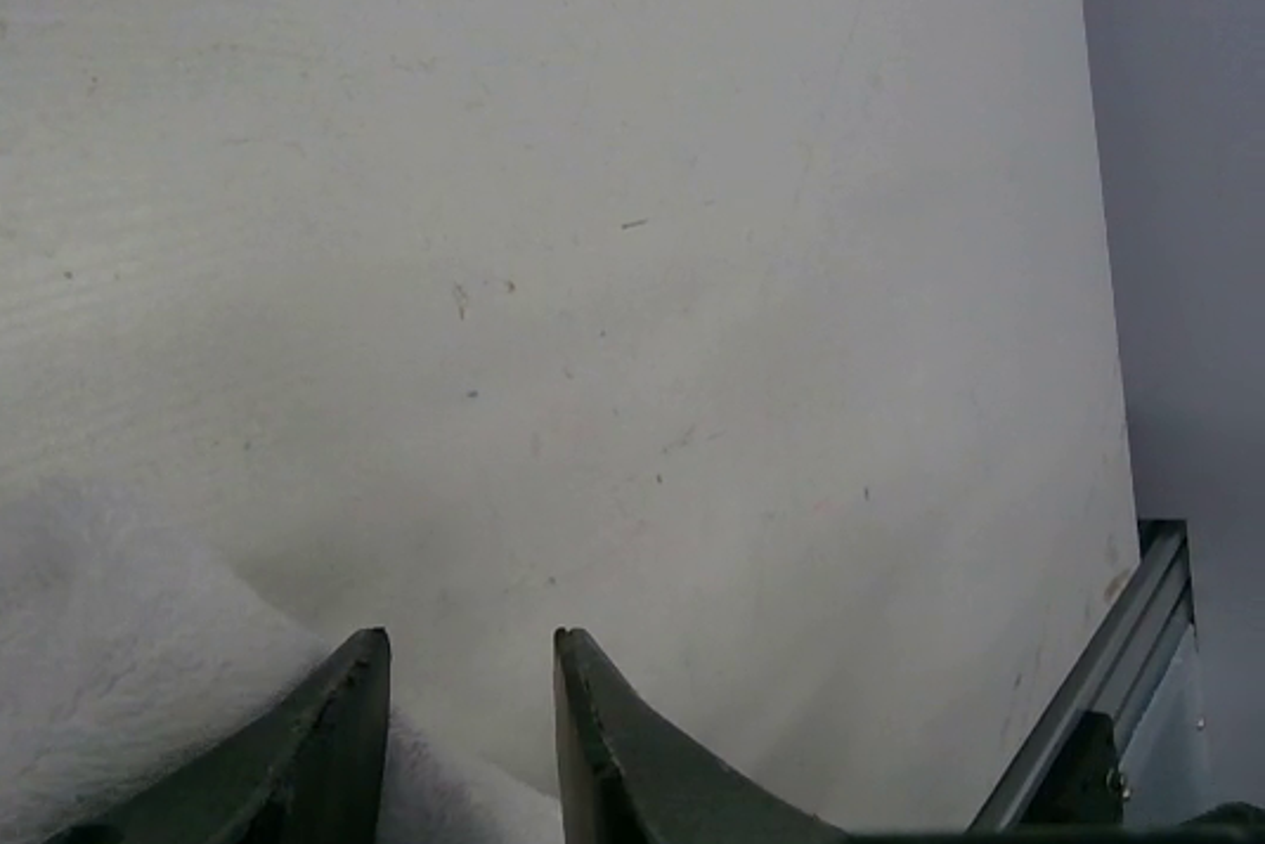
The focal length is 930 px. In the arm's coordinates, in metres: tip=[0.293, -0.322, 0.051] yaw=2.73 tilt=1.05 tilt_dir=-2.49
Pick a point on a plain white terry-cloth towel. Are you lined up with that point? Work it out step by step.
Plain white terry-cloth towel: pixel (60, 648)
Going straight down, the gripper lands at: (340, 617)
Gap right in the image ~ -0.054 m
Gap up in the image ~ 0.001 m
Image right, in the arm's axes = (cos(yaw), sin(yaw)) = (cos(2.73), sin(2.73)) = (-0.916, 0.400)
Image up, in the arm's axes = (-sin(yaw), cos(yaw)) = (-0.400, -0.916)
Move = gap right * image right + gap up * image up = -0.054 * (-0.916, 0.400) + 0.001 * (-0.400, -0.916) = (0.049, -0.023) m
Goal = tip + move = (0.293, -0.322) + (0.049, -0.023) = (0.342, -0.345) m
Length of the move = sqrt(0.049**2 + (-0.023)**2) = 0.054 m
Lined up (within 0.02 m)? 0.054 >= 0.02, so no
